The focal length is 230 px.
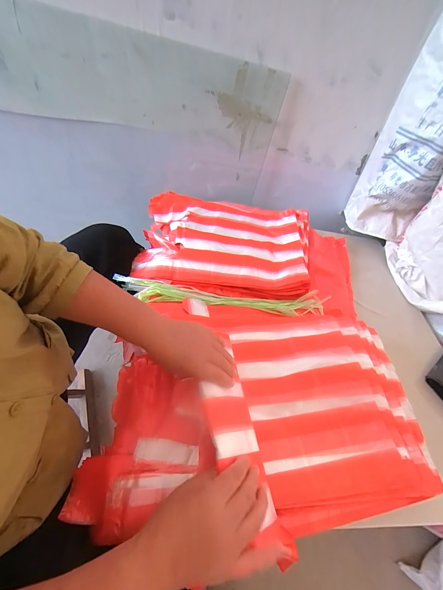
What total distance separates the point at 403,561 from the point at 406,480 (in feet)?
2.118

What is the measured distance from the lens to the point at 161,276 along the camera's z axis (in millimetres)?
561

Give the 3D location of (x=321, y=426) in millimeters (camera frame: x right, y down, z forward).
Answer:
(172, 227, 400)

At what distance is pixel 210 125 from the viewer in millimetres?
676

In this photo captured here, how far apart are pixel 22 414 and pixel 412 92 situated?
0.985 m

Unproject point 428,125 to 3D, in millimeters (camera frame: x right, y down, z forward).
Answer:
(494, -406, 552)

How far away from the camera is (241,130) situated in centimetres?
64.5

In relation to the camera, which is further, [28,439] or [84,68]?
[84,68]

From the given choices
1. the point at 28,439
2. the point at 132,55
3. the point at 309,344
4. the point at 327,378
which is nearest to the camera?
the point at 28,439

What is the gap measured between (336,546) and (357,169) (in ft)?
3.772

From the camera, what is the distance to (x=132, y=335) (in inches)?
14.26

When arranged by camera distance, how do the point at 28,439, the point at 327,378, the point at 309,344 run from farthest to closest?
1. the point at 309,344
2. the point at 327,378
3. the point at 28,439

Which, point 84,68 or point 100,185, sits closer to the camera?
point 84,68

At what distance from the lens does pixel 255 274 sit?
0.584 m

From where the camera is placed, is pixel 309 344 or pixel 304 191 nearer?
pixel 309 344

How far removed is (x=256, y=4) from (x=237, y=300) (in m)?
0.569

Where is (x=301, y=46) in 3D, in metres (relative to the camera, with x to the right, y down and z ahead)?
(0.184, -0.574, 0.532)

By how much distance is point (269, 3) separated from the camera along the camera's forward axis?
1.333 ft

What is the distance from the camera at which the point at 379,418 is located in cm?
39.7

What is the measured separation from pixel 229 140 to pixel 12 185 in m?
0.838

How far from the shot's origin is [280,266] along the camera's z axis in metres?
0.600

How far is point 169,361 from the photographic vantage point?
360mm

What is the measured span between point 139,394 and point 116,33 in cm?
71.6
